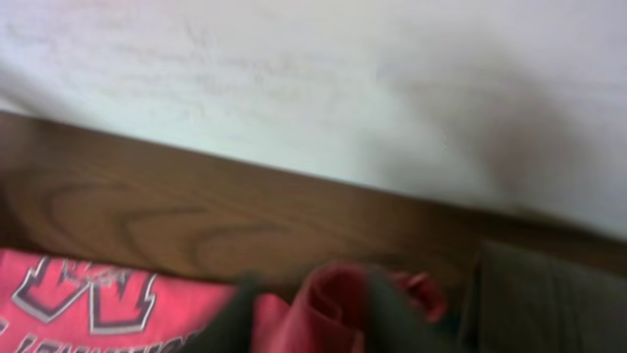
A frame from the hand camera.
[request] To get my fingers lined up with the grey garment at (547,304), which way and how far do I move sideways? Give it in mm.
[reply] Right 125 millimeters.
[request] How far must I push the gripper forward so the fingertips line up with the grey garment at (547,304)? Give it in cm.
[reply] 5.2 centimeters.
